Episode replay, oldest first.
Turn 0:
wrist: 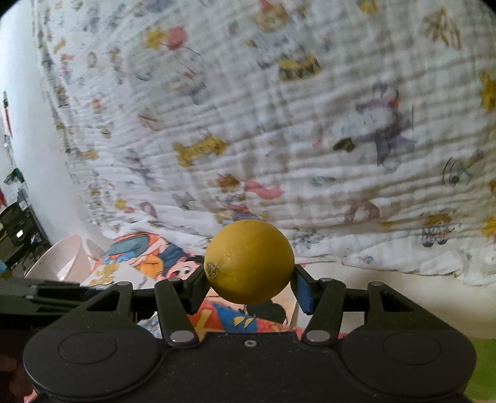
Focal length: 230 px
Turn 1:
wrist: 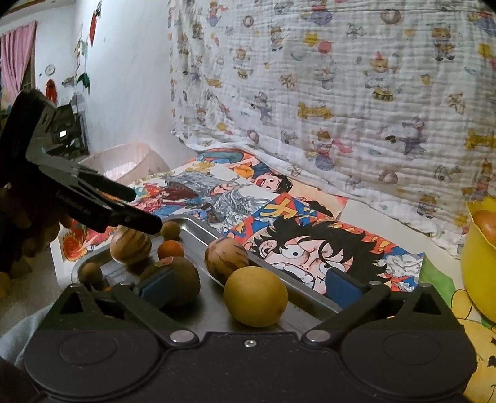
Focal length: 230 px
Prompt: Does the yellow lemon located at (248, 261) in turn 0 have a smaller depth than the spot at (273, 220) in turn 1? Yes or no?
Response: yes

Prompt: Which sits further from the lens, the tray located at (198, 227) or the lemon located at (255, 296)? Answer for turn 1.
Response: tray

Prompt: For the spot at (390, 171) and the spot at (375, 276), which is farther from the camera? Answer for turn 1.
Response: spot at (390, 171)

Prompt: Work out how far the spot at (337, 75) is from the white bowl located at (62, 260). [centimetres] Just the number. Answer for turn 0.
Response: 129.9

